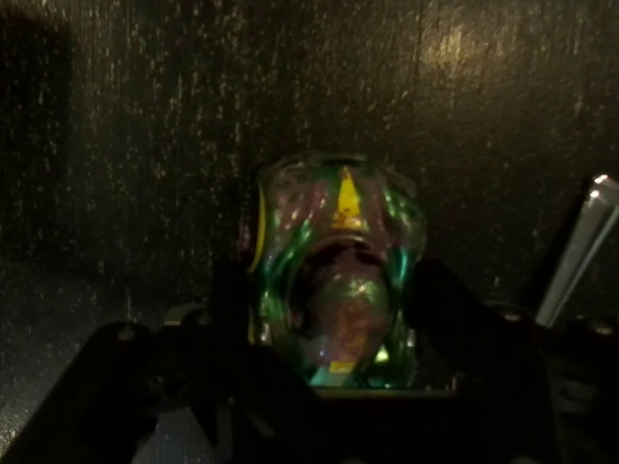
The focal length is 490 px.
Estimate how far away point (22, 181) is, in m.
0.169
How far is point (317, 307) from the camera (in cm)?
14.3
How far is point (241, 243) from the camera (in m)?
0.170
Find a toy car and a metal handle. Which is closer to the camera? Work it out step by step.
Toy car: at (340, 205), depth: about 15.2 cm
Metal handle: at (582, 251), depth: about 18.8 cm
Comparison: 15.2 < 18.8
Answer: toy car
